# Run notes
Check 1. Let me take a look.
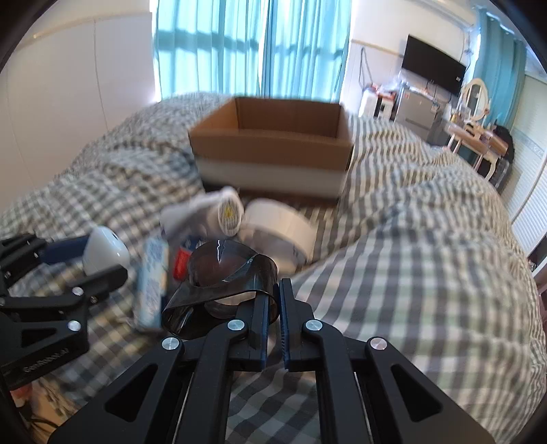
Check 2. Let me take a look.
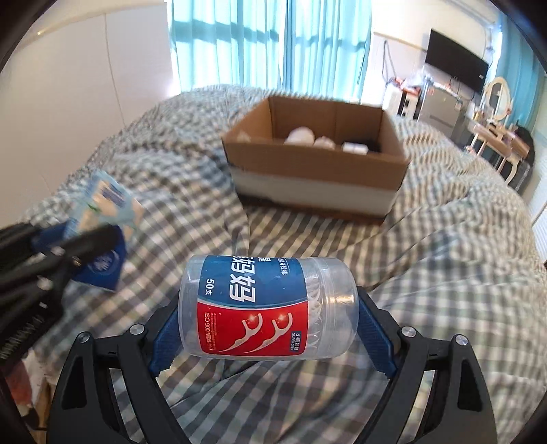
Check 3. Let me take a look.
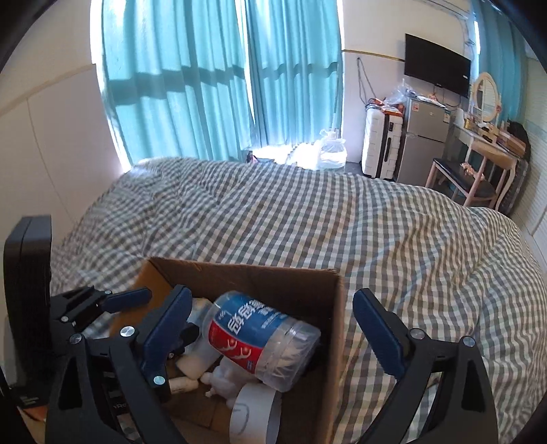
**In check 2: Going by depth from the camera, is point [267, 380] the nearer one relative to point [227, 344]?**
no

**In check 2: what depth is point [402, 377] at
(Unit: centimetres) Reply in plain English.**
Relative to the camera, point [402, 377] sits at a depth of 4.5 cm.

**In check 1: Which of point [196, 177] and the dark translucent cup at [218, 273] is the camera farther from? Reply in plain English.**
Of point [196, 177] and the dark translucent cup at [218, 273], the more remote from the camera is point [196, 177].

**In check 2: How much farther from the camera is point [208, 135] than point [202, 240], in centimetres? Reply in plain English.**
Relative to point [202, 240], point [208, 135] is further back by 12.8 cm.

